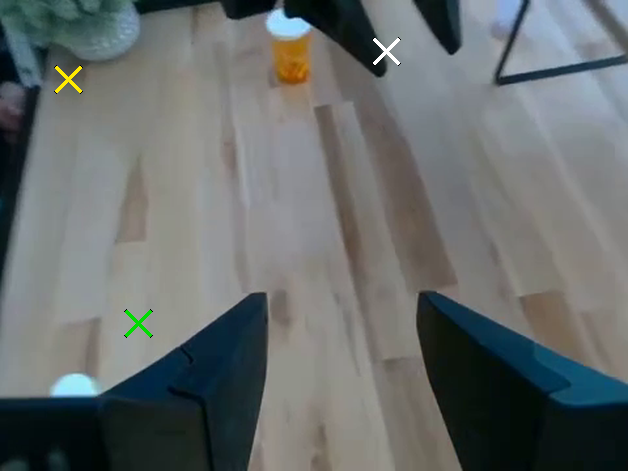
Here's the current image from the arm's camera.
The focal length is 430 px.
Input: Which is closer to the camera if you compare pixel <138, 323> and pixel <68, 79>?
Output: pixel <138, 323>
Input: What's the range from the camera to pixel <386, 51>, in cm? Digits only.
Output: 50
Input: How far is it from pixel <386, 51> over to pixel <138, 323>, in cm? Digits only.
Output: 40
